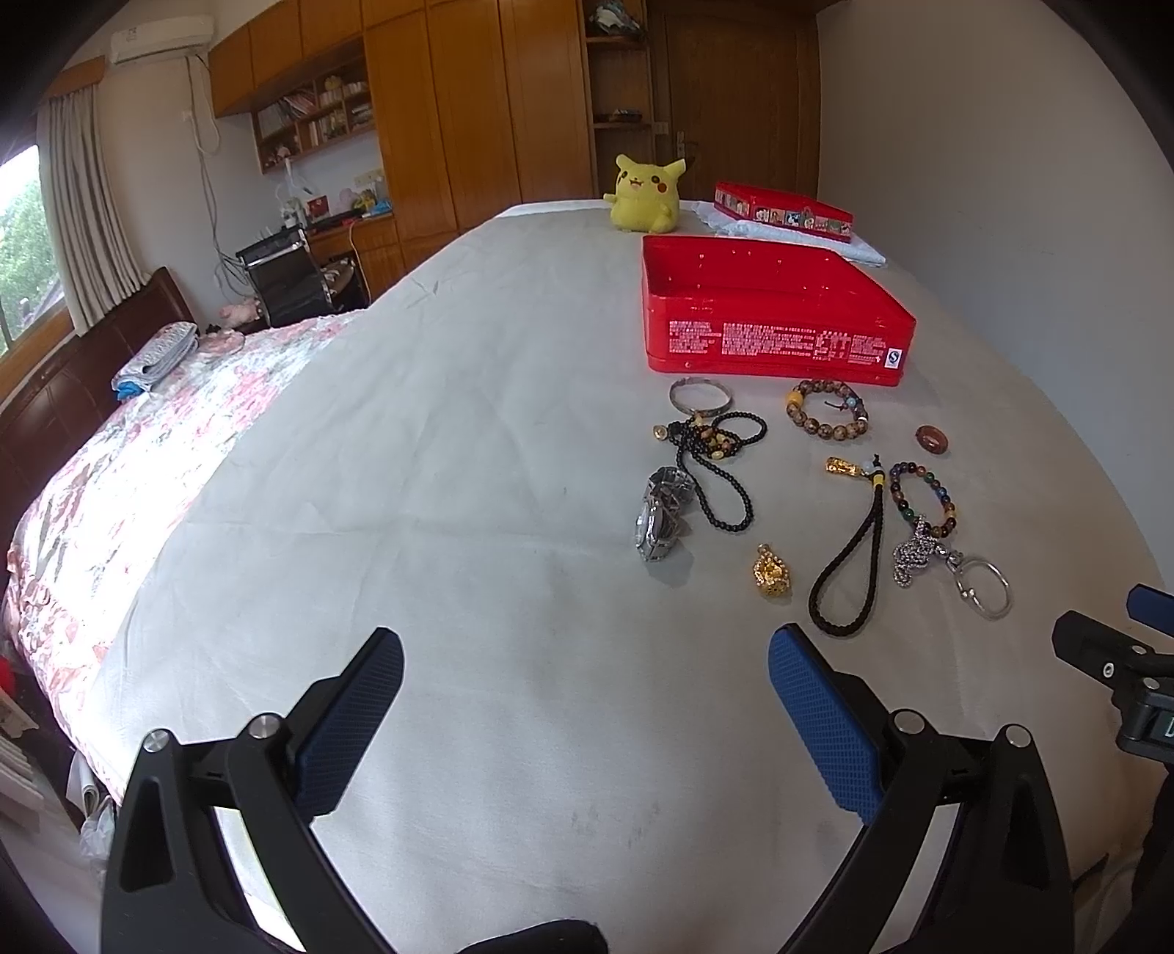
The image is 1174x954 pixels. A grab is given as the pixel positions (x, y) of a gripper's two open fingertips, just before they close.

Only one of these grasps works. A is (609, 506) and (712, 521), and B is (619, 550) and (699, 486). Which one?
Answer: A

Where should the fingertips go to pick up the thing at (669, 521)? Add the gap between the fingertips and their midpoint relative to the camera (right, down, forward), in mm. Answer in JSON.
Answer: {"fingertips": [[607, 500], [720, 532]], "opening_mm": 67, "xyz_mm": [42, 9, 247]}

